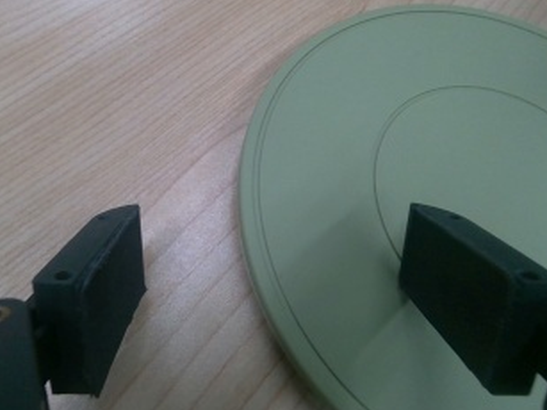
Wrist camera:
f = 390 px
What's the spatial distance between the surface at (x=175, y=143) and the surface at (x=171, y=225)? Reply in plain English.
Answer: The surface at (x=171, y=225) lies at a distance from the surface at (x=175, y=143) of about 29 mm.
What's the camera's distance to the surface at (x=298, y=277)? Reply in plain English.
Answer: The surface at (x=298, y=277) has a depth from the camera of 109 mm.
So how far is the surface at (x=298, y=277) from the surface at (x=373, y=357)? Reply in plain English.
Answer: The Euclidean distance from the surface at (x=298, y=277) to the surface at (x=373, y=357) measures 28 mm.
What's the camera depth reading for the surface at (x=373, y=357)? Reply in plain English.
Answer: The image puts the surface at (x=373, y=357) at a depth of 104 mm.
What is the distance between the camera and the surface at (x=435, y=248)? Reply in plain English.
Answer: The distance between the camera and the surface at (x=435, y=248) comes out to 86 mm.
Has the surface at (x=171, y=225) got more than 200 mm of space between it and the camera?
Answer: no
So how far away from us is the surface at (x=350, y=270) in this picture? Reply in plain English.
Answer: The distance between the lens and the surface at (x=350, y=270) is 112 mm.
